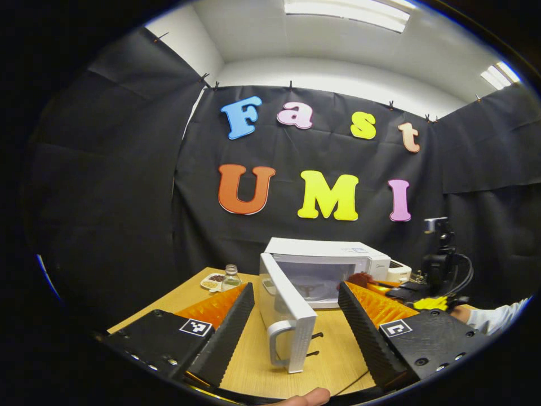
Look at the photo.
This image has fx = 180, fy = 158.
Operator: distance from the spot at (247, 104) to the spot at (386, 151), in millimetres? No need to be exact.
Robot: Roughly 944 millimeters
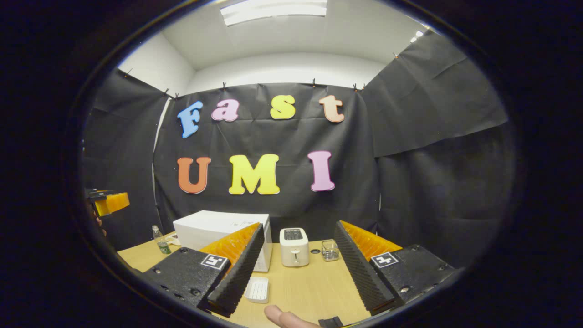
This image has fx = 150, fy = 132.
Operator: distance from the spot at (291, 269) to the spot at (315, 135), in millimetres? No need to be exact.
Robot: Roughly 1008 millimeters
